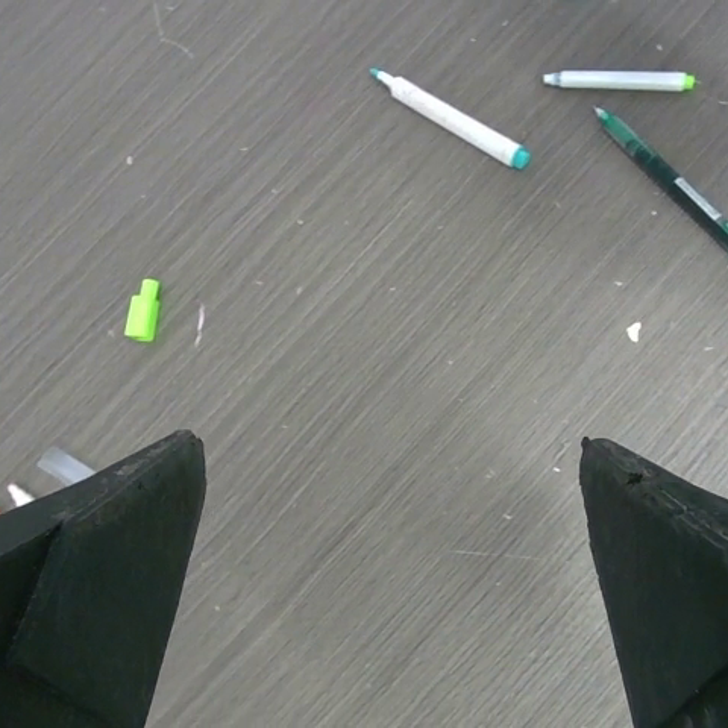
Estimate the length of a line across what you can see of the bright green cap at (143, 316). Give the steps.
Actual span: about 3.8 cm
Edge pixels: (139, 342), (150, 278)
Apparent span = sqrt((150 - 139)^2 + (342 - 278)^2) = 65 px
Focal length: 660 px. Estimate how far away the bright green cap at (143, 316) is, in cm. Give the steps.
Distance = focal length * actual span / apparent span = 660 * 3.8 / 65 = 38.6 cm
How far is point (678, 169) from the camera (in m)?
0.36
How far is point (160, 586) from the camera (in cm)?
12.1
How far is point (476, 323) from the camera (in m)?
0.35
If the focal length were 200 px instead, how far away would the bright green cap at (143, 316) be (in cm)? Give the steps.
Distance = focal length * actual span / apparent span = 200 * 3.8 / 65 = 11.7 cm
